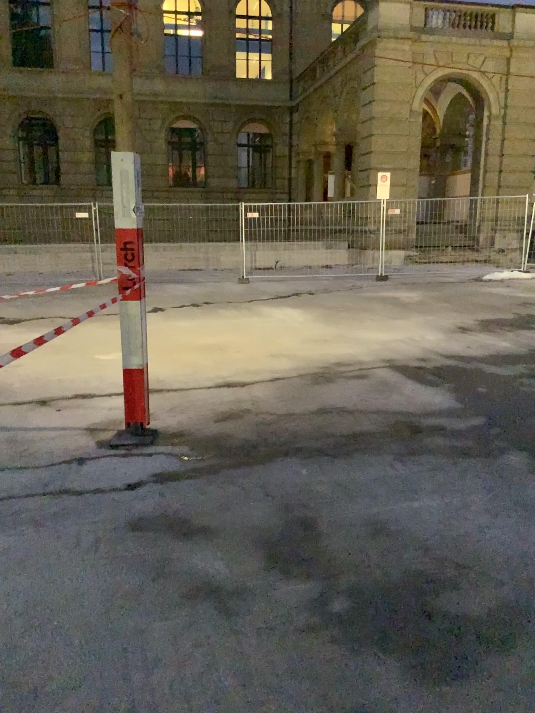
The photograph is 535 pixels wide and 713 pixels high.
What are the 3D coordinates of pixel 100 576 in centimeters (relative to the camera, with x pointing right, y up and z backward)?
(-74, -102, -265)

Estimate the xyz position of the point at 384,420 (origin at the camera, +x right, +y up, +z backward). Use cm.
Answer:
(91, -56, -457)

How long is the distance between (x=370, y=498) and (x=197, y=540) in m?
1.00

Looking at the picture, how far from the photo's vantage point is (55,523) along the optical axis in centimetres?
312

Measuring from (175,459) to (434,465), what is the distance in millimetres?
1677

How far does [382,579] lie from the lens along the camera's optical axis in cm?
257

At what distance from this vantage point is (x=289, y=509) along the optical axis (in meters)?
3.22

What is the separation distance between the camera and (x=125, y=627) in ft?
7.59

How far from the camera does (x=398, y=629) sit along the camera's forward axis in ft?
7.40

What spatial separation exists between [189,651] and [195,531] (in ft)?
2.84

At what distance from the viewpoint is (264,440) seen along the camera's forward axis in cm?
427

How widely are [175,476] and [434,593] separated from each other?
1779mm

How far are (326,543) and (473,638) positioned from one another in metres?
0.84

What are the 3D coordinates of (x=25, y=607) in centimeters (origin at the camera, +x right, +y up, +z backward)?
(-100, -107, -245)

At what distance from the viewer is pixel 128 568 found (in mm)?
2703

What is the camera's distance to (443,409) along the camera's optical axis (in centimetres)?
477

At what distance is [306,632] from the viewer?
7.39 ft
